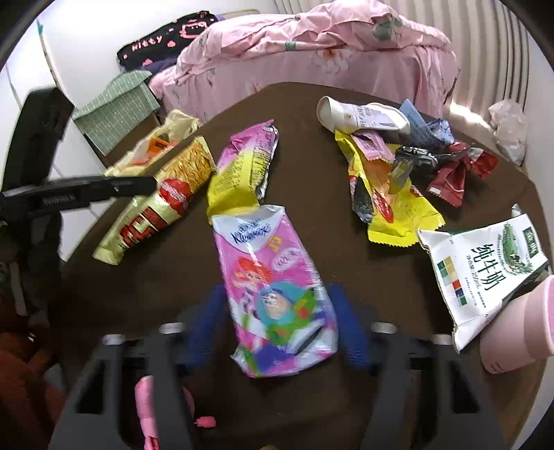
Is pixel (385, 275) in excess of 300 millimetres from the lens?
No.
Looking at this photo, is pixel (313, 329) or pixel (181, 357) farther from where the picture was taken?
Pixel (313, 329).
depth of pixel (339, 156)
199 millimetres.
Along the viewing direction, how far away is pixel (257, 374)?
93 millimetres.
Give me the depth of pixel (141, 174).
250 millimetres.
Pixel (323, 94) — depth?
302 millimetres.
